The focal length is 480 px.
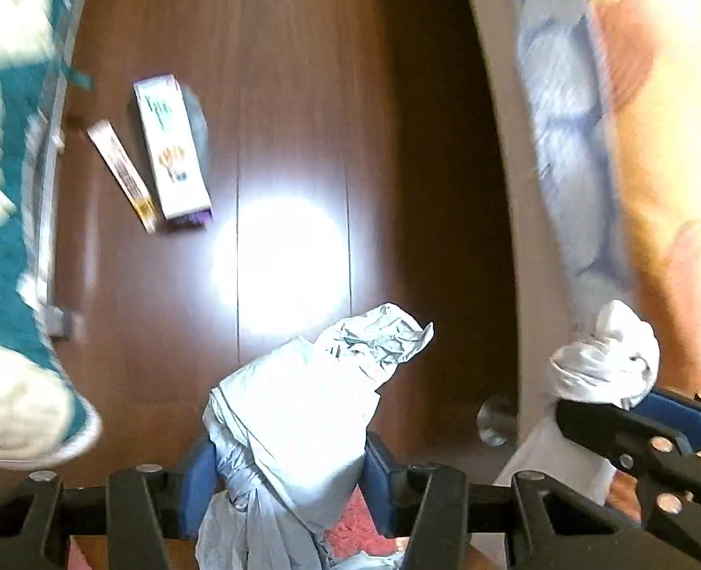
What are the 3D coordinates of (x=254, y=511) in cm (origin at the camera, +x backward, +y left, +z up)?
(-11.7, 2.5, -6.0)

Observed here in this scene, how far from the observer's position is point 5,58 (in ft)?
0.710

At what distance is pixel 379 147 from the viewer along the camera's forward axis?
640 mm

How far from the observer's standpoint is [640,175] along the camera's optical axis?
12.47 inches

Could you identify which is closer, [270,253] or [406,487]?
[406,487]

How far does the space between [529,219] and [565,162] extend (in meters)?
0.087

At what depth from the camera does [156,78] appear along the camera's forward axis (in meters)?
0.545

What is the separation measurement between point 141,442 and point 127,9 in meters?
0.576

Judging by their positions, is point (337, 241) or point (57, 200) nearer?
point (57, 200)

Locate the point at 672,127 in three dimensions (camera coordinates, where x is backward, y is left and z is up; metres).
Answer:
(-0.297, -0.251, 0.125)

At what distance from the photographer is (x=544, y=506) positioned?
3.27 inches

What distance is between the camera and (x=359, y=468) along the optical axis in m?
0.123

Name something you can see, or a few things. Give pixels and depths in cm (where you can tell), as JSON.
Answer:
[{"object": "small carton", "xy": [173, 151], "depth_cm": 49.6}, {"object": "thin sachet", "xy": [120, 174], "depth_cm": 51.7}, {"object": "floral bedspread", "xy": [680, 94]}, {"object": "crumpled grey bag", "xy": [292, 403], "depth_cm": 12.8}]

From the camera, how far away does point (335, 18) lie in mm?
642

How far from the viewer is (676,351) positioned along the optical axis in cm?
31.1

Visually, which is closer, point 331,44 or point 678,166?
point 678,166

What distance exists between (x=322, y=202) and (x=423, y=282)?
17.1 cm

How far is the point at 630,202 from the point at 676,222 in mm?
41
